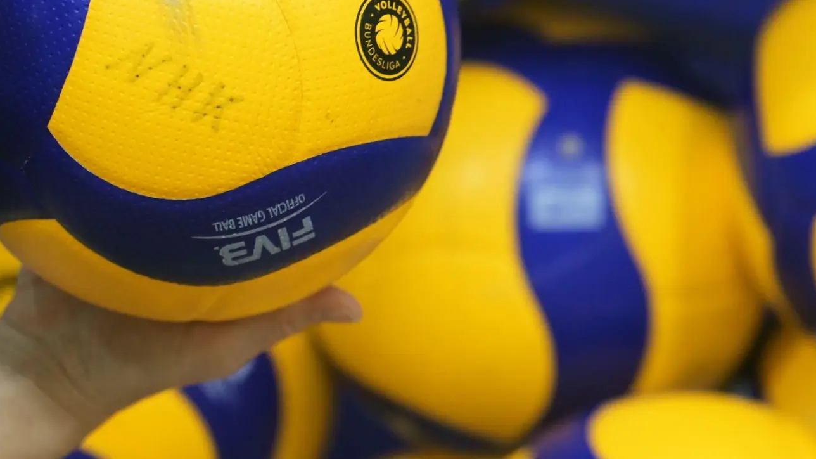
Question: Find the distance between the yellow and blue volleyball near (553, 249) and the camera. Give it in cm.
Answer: 67.9 centimeters

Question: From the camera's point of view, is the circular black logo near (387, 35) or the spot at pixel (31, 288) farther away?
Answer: the spot at pixel (31, 288)

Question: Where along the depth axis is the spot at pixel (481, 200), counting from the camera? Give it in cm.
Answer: 68.7 centimeters

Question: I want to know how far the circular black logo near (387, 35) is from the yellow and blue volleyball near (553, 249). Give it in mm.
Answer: 235 millimeters

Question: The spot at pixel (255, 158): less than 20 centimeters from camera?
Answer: nope

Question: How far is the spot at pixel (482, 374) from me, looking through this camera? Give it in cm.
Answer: 68.6 centimeters

